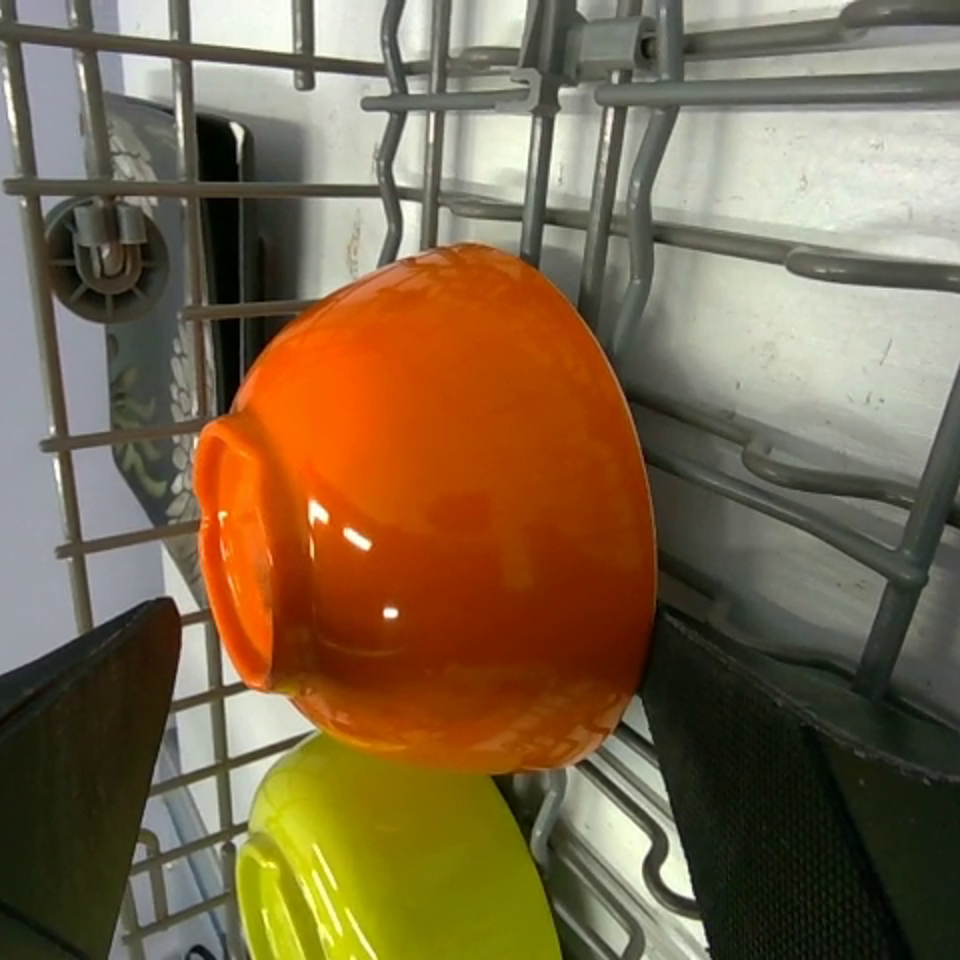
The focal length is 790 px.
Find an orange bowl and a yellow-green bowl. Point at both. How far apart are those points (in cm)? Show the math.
Orange bowl: pixel (421, 475), depth: about 12.4 cm
Yellow-green bowl: pixel (377, 859), depth: about 18.6 cm
Offset across the image: about 9.0 cm
Depth offset = 18.6 - 12.4 = 6.2 cm
Total distance = sqrt(offset across the image^2 + depth offset^2) = sqrt(9.0^2 + 6.2^2) = 10.9 cm
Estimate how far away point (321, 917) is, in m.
0.19
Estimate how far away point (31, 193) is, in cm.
16.5
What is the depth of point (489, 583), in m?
0.12
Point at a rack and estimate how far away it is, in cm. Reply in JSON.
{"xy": [629, 59], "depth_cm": 13.0}
